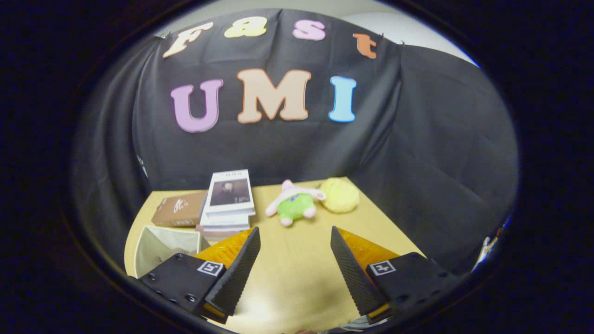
Q1. Find out if the spot at pixel <208, 215> is farther than 200 mm from the camera
(yes/no)
A1. Yes.

Q2. How far away from the viewer does the spot at pixel <259, 111> sit? I need it in millimeters. Number only.
A2. 720

Q3. Tell me the distance from the viewpoint to the spot at pixel <384, 174>. I need it in millimeters. Number only.
A3. 1050

Q4. is the spot at pixel <192, 162> closer than 1000 mm to the camera
(yes/no)
A4. Yes.

